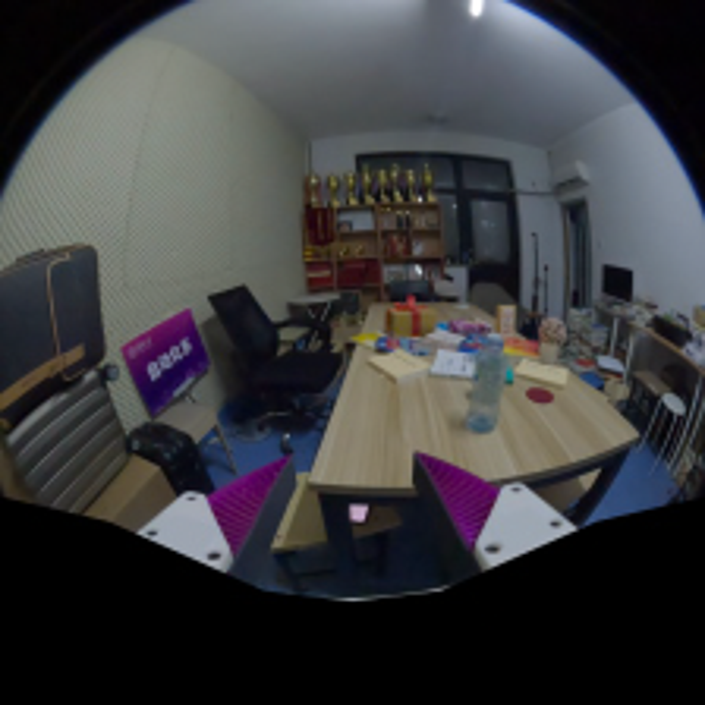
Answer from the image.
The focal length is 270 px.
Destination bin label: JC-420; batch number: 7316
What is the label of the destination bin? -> The destination bin label is JC-420.
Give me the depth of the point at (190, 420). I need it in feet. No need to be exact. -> I'd say 4 feet.
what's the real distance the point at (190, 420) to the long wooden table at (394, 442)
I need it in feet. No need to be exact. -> Best guess: 4 feet.
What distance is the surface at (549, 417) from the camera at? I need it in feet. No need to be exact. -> Close to 2 feet.
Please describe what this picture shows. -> The picture shows a cluttered office seen through a wide-angle lens, with a table, chairs, and shelves in view beyond two gripper fingers.
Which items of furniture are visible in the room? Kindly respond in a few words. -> Table, chairs, shelves, desk, stool
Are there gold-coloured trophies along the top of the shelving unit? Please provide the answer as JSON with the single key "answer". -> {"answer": "yes"}
